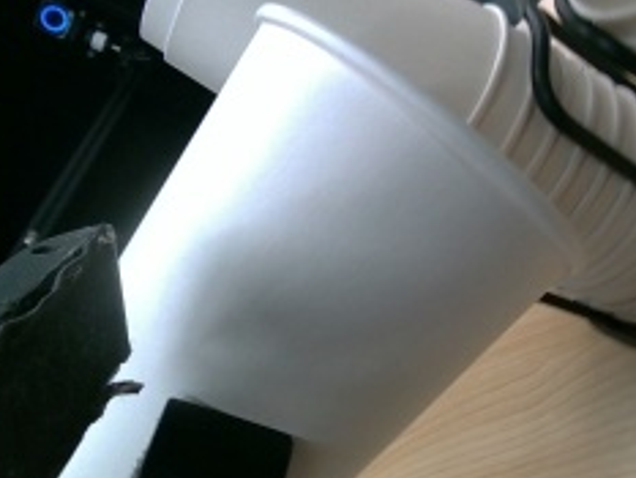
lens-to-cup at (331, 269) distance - 9.6 cm
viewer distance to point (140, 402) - 11.1 cm
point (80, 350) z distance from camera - 7.7 cm
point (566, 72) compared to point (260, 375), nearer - Point (260, 375)
